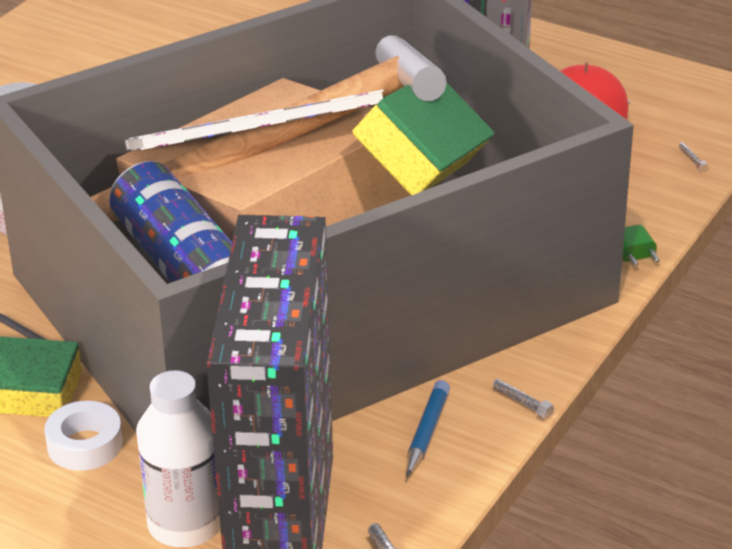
What is the distance between the camera and the can near x=167, y=221, in meters?
=> 1.36 m.
If I'm looking through this camera, how far away is the bolt near x=694, y=158, in meters?
=> 1.67 m.
Does the sponge near x=422, y=136 fall at a range of less than 3 m from the camera?
=> Yes.
Can you tell if the marker near x=427, y=425 is closer to the camera than pixel x=609, y=88?
=> Yes.
Compute the depth of pixel x=24, y=305 in camera coordinates. In meters, please.
=> 1.53 m.
Compute the depth of pixel x=63, y=419 in camera coordinates. In meters, please.
=> 1.39 m.
how far away is the can near x=167, y=221 from the sponge near x=422, y=136
In meters, please.
=> 0.20 m.
Say the depth of pixel x=173, y=35. In meters, please.
=> 1.88 m.
